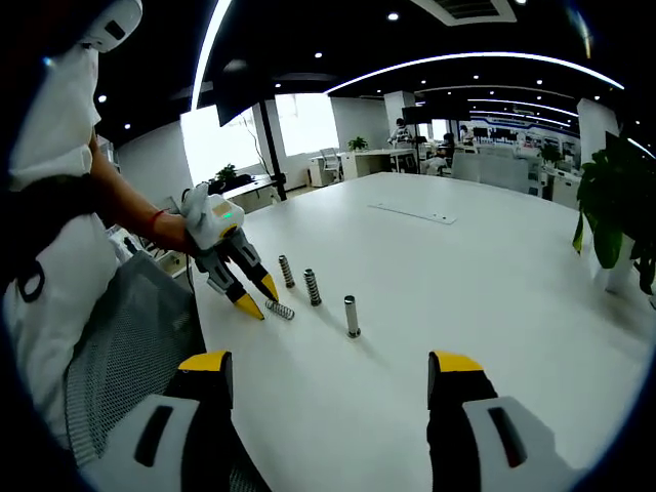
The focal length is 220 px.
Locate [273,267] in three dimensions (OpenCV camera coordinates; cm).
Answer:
(-12.4, 2.6, 44.5)

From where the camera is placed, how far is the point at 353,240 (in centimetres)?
49.5

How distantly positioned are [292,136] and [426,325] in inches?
213.74

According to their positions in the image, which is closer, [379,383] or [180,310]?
[379,383]

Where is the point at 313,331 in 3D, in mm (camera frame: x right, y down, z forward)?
(-25, 102, 273)

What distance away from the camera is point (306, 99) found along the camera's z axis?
447.7 centimetres

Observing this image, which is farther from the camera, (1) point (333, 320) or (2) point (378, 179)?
(2) point (378, 179)

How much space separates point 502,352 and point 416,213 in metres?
0.471

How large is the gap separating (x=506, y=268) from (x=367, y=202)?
0.535m

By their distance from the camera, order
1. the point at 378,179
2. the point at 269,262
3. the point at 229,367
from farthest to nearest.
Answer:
the point at 378,179
the point at 269,262
the point at 229,367

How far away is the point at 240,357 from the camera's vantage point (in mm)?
243

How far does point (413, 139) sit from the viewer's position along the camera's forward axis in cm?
371.9

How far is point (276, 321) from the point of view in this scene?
0.981 feet

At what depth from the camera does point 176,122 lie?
300.8 centimetres

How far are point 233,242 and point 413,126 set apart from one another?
16.028 feet

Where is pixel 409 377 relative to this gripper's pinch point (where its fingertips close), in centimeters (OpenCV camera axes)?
(7.6, 6.6, 6.3)

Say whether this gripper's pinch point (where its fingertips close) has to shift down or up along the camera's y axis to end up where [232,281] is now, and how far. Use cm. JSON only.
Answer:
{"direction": "up", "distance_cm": 2.3}

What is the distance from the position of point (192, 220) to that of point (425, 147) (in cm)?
484.8

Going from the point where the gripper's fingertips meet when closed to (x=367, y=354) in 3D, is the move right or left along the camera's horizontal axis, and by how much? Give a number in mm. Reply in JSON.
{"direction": "right", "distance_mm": 37}

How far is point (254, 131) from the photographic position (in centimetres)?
400.2

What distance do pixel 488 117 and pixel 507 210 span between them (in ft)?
22.297

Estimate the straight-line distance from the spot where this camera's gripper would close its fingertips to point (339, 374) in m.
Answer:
0.108

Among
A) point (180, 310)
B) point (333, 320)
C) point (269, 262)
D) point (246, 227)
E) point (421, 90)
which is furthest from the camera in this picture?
point (421, 90)

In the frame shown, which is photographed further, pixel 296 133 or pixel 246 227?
pixel 296 133

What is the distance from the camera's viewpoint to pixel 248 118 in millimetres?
3824

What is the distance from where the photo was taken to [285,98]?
4196mm

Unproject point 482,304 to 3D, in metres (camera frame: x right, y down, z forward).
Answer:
(0.214, 0.072, 0.248)
